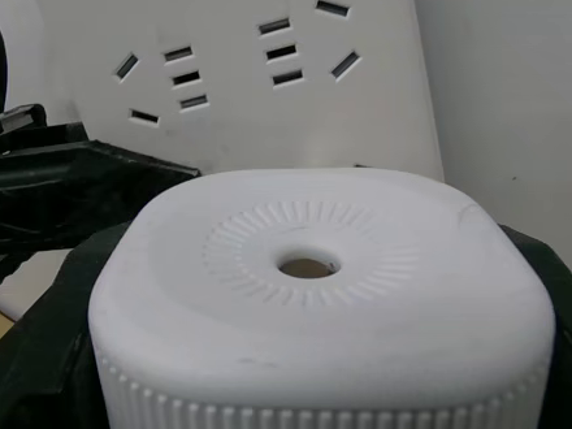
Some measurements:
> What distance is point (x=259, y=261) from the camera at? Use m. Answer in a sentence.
The z-distance from the camera to point (x=259, y=261) is 0.072 m.
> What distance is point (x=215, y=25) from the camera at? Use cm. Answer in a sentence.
The depth of point (x=215, y=25) is 10.4 cm.
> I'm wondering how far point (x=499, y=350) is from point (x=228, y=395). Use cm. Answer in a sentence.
The 3D distance between point (x=228, y=395) and point (x=499, y=350) comes to 3.1 cm.
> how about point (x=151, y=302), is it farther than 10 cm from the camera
no
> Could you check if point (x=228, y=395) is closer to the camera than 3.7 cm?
no
